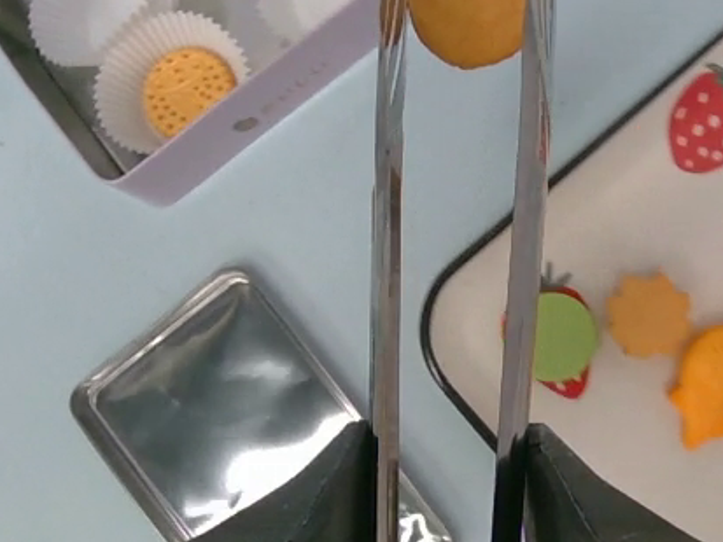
Input: If the picture stays fixed, which way must the frame move to put the metal tray at (226, 403) in the centre, right or left? Return JSON.
Output: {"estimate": "left"}
Input: To hold on to the metal tray at (226, 403) for as long as possible while panning, which way should the camera go, right or left? Return JSON.
Output: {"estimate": "left"}
